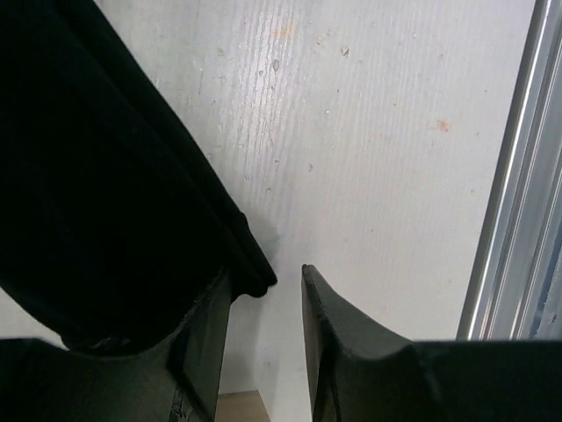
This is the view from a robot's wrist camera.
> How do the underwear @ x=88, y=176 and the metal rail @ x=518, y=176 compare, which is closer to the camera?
The underwear.
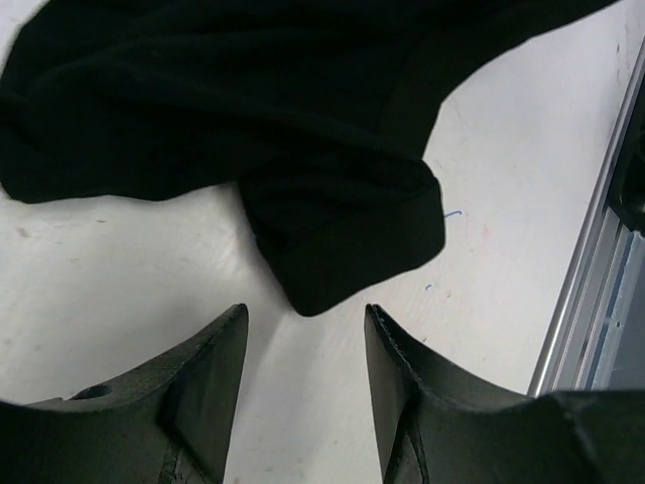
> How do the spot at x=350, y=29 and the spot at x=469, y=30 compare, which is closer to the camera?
The spot at x=350, y=29.
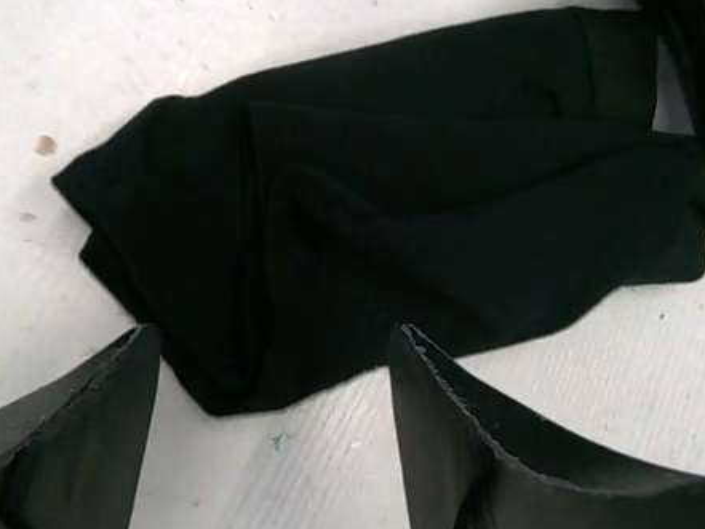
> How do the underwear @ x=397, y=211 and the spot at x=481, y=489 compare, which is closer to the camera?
The spot at x=481, y=489.
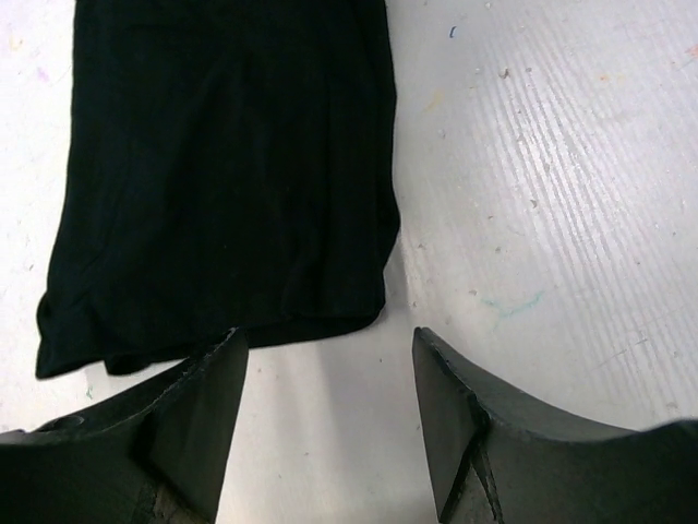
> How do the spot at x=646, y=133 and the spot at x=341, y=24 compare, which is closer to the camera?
The spot at x=646, y=133.
